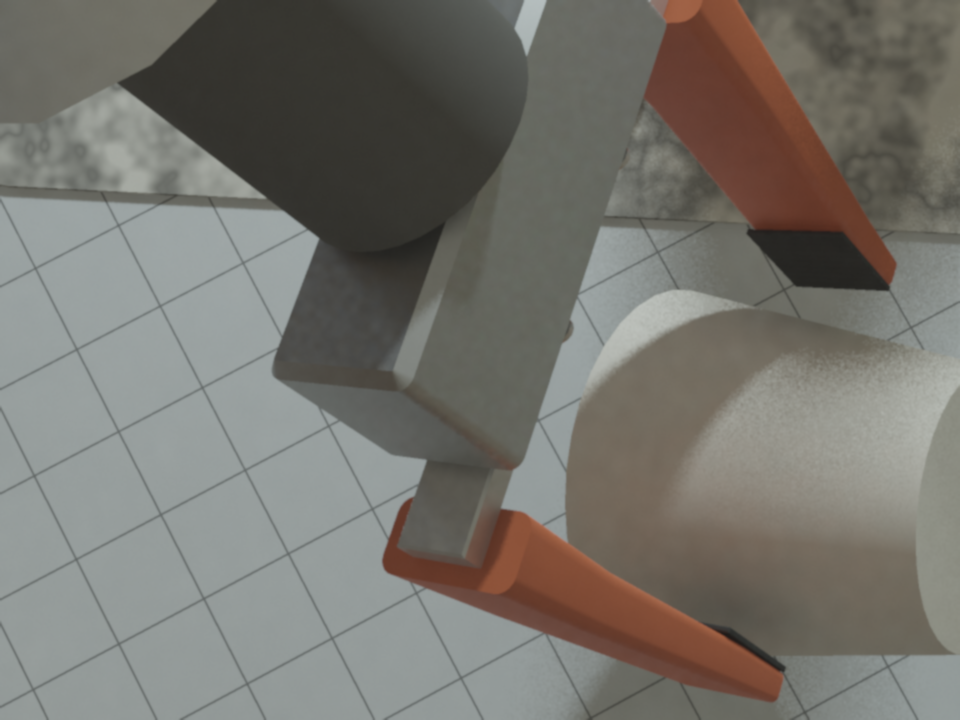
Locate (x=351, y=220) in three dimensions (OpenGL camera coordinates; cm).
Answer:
(-2.0, 2.1, -28.5)

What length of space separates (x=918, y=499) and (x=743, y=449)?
39 millimetres

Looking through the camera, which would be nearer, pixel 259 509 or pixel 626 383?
pixel 626 383

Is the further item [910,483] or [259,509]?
[259,509]

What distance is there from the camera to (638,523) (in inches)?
15.84

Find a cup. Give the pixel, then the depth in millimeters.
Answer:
[774,477], 387 millimeters

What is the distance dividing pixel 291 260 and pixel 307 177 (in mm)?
234

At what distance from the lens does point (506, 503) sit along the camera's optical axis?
0.499 meters

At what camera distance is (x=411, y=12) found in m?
0.266

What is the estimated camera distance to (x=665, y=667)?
1.201 ft

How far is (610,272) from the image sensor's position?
0.507 metres

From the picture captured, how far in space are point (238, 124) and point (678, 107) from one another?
0.442 ft

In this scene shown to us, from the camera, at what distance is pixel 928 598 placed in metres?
0.379

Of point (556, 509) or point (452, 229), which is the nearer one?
point (452, 229)

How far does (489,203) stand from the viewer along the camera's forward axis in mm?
296

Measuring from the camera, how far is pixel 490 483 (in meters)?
0.313

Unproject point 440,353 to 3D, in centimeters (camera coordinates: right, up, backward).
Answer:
(-0.6, 0.1, -28.9)

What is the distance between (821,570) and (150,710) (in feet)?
0.648
